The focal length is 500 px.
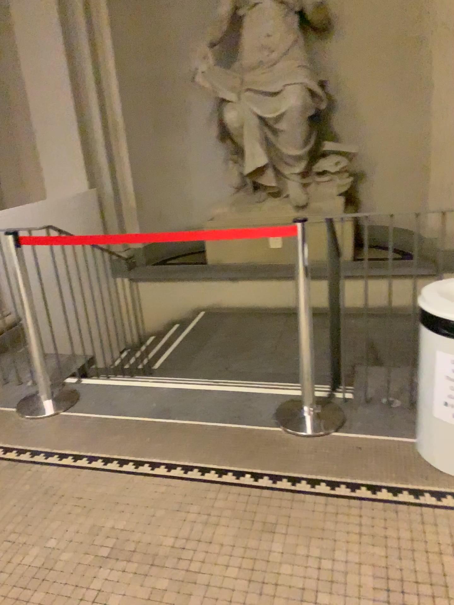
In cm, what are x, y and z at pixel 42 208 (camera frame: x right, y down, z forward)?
(-173, -83, 469)

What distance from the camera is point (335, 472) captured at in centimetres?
210

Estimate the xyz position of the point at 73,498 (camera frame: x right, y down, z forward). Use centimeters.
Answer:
(-65, 86, 212)

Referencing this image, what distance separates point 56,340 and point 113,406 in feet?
7.31

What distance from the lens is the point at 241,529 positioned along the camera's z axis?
73.3 inches

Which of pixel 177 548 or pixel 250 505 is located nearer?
pixel 177 548

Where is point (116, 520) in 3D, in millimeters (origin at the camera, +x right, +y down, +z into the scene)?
(-435, 887, 1969)

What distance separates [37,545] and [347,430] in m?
1.43

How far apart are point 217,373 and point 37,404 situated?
63.1 inches

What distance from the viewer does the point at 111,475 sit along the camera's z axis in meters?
2.25

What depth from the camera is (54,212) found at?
4.82 metres

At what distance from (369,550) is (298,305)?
109 cm

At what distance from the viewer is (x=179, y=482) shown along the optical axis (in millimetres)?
2152

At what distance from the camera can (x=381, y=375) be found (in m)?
2.76

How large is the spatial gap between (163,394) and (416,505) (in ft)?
4.90

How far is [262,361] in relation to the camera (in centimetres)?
430

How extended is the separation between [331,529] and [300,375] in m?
0.81

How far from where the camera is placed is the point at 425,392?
6.64 ft

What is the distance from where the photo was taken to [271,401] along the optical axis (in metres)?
2.76
